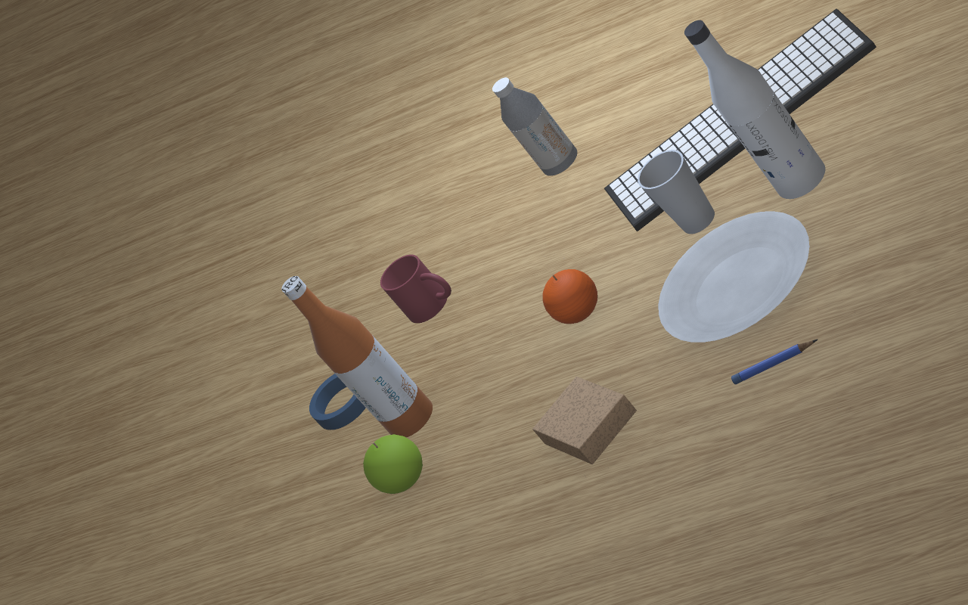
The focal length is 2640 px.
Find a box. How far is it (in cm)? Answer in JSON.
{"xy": [584, 420], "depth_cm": 353.2}
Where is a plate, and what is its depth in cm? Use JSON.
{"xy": [733, 277], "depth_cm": 361.0}
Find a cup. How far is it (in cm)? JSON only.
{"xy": [677, 190], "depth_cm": 367.6}
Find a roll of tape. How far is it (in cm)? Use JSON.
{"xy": [338, 415], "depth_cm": 389.3}
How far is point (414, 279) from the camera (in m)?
3.930
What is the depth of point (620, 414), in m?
3.525
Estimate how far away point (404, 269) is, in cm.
399.3
